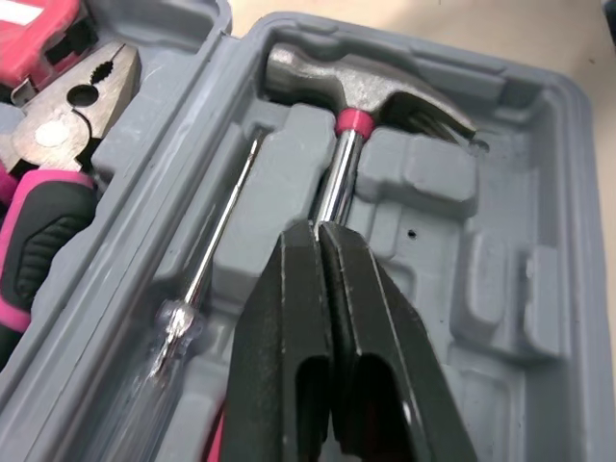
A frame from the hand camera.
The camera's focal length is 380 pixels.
depth difference (the point at (513, 111) farther than the point at (121, 412))	0.045 m
depth to the hammer at pixel (370, 91)	0.125 m
the point at (27, 216) distance from viewpoint	0.098 m
lens-to-point at (135, 445) distance	0.088 m
depth to the point at (433, 339)	0.103 m
the point at (377, 233) depth estimate	0.114 m
the point at (120, 168) z-depth	0.107 m
Euclidean distance the hammer at pixel (370, 91) to the point at (433, 339)	0.080 m
